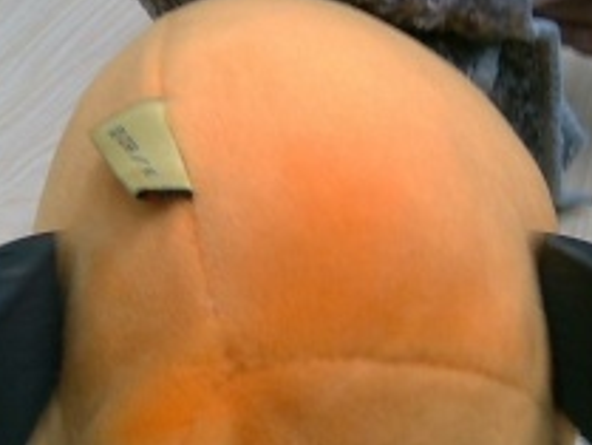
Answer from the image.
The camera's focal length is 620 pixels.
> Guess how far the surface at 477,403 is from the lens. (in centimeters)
~8.1 cm
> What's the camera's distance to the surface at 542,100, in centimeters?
~16.7 cm
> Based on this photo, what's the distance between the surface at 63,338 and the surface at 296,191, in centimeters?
~4.1 cm
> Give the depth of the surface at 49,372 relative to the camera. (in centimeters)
~8.3 cm
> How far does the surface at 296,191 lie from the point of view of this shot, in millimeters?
~79 mm
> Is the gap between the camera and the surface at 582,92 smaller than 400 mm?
yep
